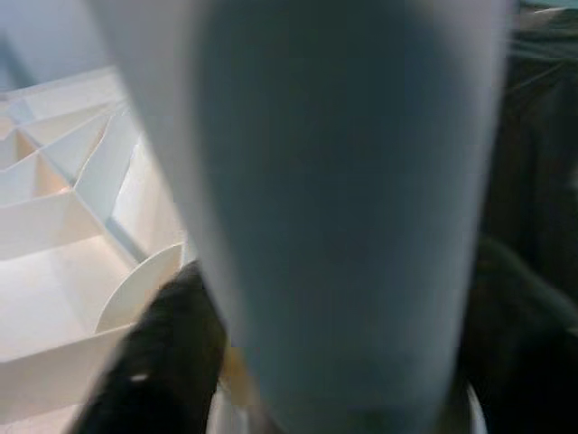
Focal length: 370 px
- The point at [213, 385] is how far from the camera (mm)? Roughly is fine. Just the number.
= 66
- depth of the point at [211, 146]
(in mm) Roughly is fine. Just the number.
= 53
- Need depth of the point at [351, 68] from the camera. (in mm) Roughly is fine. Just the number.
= 46
